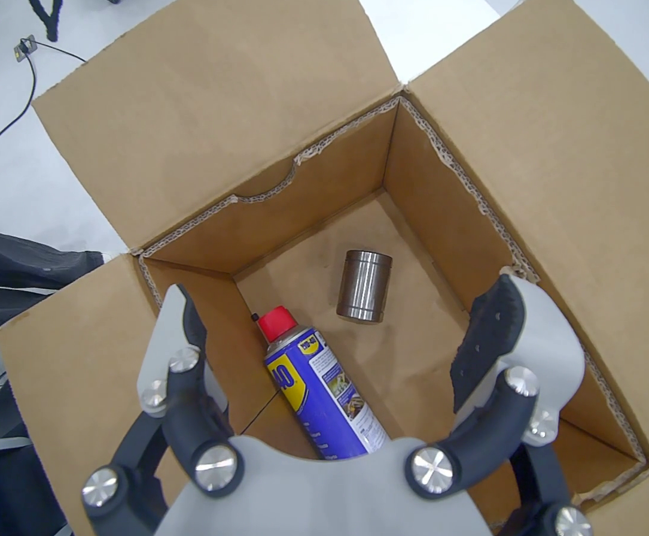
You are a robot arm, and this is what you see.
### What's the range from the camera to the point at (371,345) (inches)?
12.9

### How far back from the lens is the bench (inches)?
no bench in this image

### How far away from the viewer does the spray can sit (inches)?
10.5

